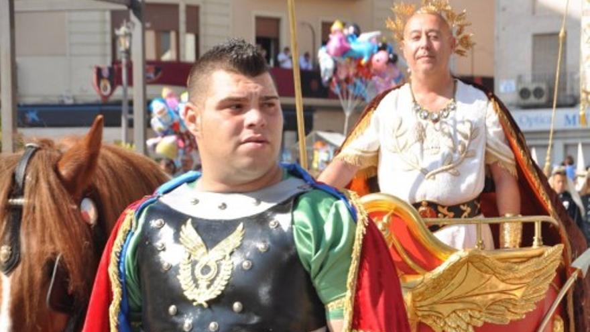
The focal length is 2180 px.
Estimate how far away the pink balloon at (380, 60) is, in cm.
3172.0
